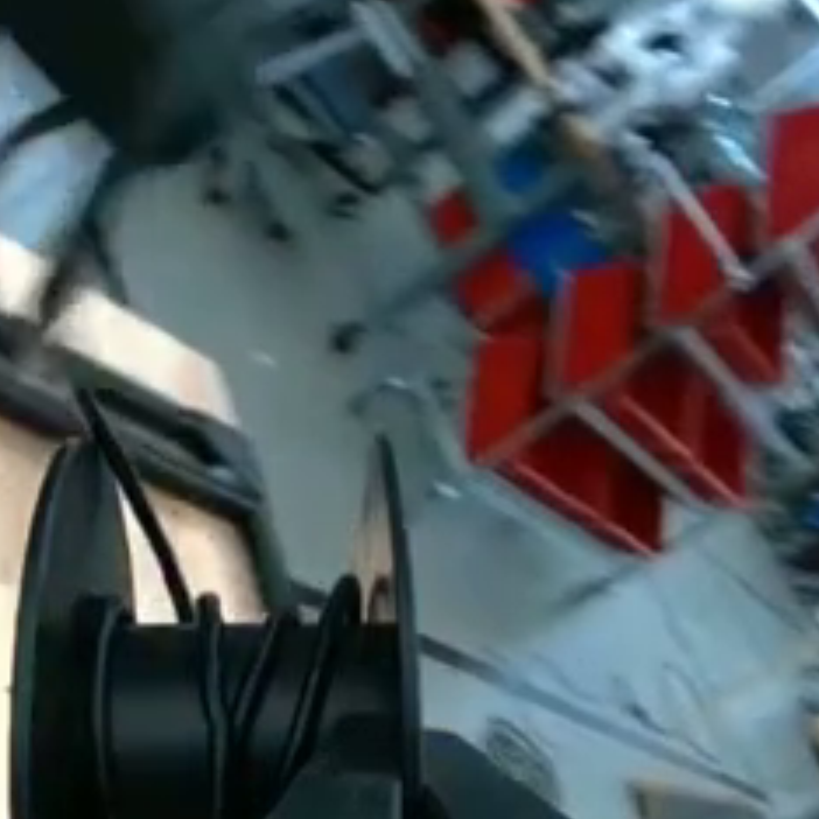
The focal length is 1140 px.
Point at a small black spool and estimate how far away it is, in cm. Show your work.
Location: (169, 712)
Edges: (12, 724), (418, 724)
Size in pixels = 418 - 12 = 406 px
Real size ≈ 4.0 cm
Depth = focal length * real size / size in pixels = 1140 * 4.0 / 406 = 11.2 cm
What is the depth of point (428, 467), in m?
3.470
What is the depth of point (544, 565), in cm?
402.5
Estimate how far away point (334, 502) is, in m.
2.970
